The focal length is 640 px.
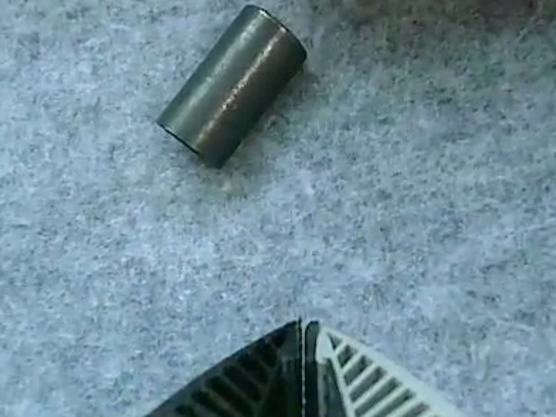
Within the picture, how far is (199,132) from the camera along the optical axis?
14.1 cm

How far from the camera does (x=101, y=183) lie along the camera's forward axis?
0.525ft

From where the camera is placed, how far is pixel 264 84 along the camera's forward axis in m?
0.143

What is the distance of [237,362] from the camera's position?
11.5 centimetres

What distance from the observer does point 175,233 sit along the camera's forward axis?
6.05 inches

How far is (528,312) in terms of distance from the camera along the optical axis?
0.428ft

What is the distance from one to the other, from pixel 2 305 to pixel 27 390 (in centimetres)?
2.2

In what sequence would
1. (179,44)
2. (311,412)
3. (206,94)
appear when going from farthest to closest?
1. (179,44)
2. (206,94)
3. (311,412)

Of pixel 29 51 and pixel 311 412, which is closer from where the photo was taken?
pixel 311 412

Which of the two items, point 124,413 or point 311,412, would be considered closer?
point 311,412

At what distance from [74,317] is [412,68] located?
98mm

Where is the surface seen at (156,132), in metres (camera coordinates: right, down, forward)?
(-0.029, -0.018, 0.159)

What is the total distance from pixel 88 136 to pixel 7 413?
0.225 feet

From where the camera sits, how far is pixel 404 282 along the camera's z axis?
5.43 inches

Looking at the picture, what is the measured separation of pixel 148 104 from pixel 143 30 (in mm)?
19

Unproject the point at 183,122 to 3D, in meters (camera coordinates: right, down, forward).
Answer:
(-0.020, -0.018, 0.142)

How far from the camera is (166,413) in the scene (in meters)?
0.100

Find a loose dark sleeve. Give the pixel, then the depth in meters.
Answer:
[233,82], 0.141 meters
